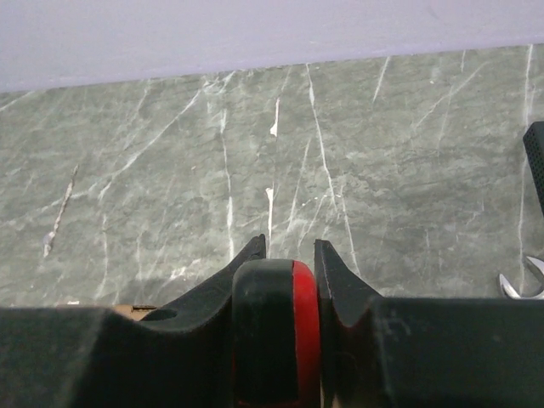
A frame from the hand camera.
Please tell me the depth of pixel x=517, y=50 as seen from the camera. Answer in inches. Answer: 14.4 in.
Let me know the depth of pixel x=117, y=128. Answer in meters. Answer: 0.436 m.
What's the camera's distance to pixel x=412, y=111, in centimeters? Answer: 36.2 cm.
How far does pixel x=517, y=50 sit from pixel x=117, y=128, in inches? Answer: 17.6 in.
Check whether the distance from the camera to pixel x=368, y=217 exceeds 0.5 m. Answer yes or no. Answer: No.
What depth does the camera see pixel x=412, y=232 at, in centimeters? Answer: 31.0 cm.
